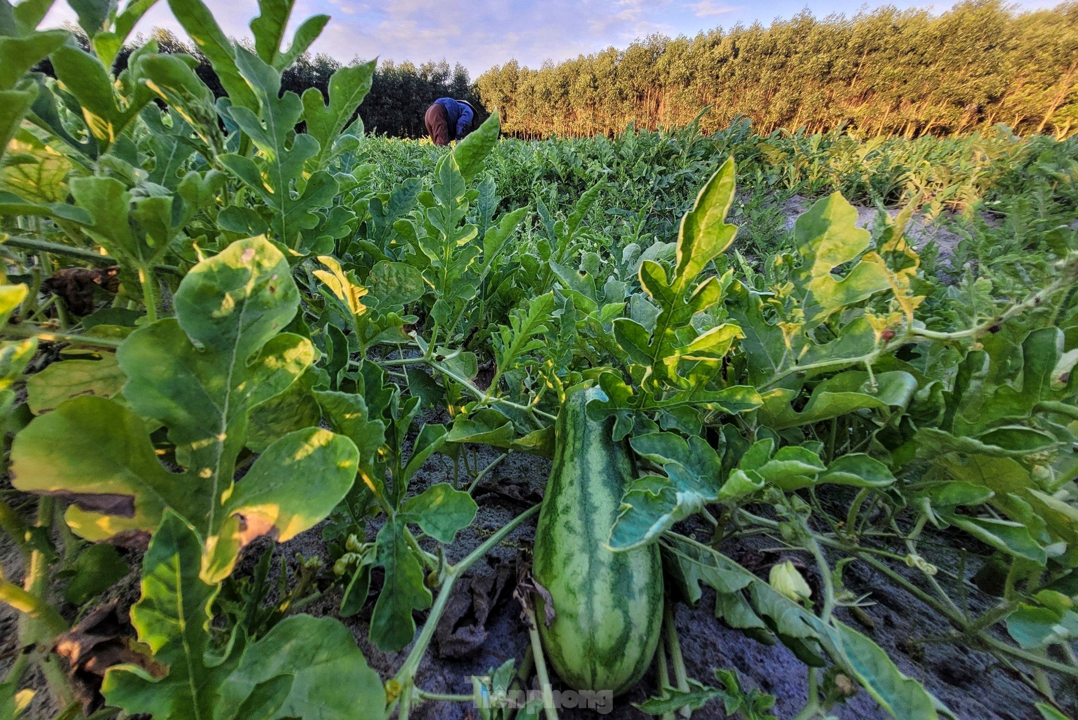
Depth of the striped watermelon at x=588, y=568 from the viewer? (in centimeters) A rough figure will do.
55 cm

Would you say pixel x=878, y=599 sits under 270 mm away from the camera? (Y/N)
N

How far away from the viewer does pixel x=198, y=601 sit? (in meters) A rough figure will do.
0.39 m

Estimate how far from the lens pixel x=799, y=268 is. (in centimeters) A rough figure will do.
63 cm

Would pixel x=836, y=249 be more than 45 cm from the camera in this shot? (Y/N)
Y

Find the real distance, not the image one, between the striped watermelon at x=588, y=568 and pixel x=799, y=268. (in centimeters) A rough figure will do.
40 cm

